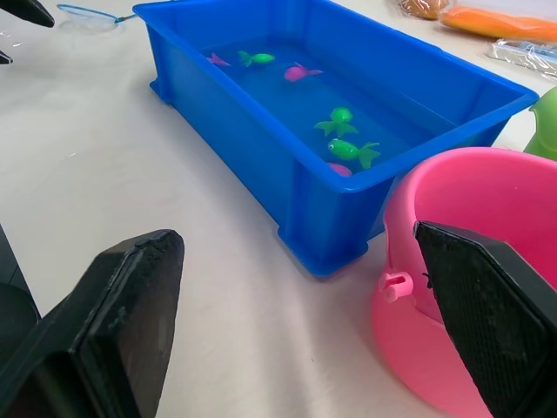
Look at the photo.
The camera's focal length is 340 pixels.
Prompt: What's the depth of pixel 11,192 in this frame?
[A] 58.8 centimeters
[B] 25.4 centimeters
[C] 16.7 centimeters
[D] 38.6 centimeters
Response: [B]

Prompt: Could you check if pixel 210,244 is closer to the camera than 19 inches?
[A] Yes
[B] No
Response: [A]

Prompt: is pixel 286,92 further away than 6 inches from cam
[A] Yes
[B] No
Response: [A]

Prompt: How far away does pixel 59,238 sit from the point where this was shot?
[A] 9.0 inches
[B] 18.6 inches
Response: [A]

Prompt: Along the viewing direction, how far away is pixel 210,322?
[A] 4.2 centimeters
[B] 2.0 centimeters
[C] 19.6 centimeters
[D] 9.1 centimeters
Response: [C]

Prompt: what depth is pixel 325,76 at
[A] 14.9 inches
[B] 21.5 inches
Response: [A]

